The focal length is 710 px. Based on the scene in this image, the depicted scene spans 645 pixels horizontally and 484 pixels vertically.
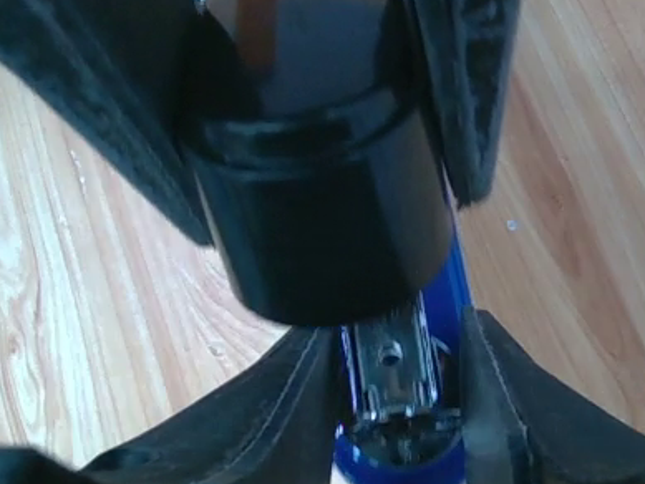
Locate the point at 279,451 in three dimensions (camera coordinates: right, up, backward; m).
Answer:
(-0.005, -0.024, -0.084)

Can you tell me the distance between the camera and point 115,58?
0.064 metres

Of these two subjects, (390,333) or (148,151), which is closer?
(148,151)

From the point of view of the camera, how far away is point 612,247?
212 mm

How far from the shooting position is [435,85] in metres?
0.070

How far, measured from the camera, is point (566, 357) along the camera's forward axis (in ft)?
0.695

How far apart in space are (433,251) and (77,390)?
0.207 metres

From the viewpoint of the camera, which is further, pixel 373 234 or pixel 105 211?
pixel 105 211

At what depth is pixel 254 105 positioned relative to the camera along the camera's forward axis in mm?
69

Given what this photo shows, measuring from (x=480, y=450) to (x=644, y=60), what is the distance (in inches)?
6.35

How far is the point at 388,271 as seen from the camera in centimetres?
7.5

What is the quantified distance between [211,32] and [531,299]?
0.161 m

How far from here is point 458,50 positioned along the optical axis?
0.064 metres

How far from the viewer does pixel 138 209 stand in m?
0.256

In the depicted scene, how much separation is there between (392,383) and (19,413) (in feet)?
0.602

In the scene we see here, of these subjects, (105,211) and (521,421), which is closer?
(521,421)

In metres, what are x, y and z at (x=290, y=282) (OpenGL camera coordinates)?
(-0.003, -0.004, -0.076)

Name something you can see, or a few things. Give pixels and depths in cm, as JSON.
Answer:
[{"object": "black lid", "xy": [309, 179], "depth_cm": 6.8}]
